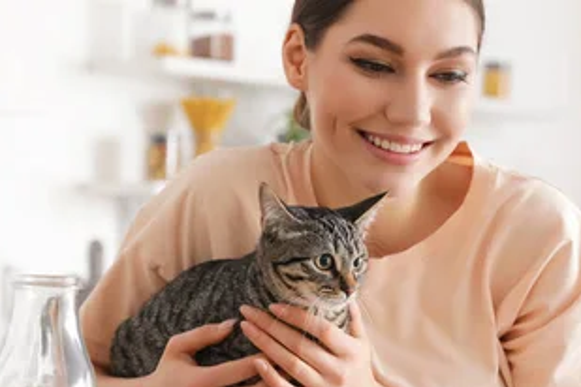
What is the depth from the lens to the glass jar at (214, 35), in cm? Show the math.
Edge pixels: (211, 8), (211, 59)
Physical span parallel to the image plane ≈ 13.0 cm
Span in pixels = 59 - 8 = 51 px
Focal length ≈ 1390 px
Distance = focal length * physical span / span in pixels = 1390 * 13.0 / 51 = 354.3 cm
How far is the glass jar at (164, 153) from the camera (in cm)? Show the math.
Edge pixels: (162, 133), (162, 180)
Physical span parallel to the image plane ≈ 12.0 cm
Span in pixels = 180 - 133 = 47 px
Distance = focal length * physical span / span in pixels = 1390 * 12.0 / 47 = 354.9 cm
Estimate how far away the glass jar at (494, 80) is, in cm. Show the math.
Edge pixels: (496, 61), (496, 99)
Physical span parallel to the image plane ≈ 12.1 cm
Span in pixels = 99 - 61 = 38 px
Distance = focal length * physical span / span in pixels = 1390 * 12.1 / 38 = 442.6 cm
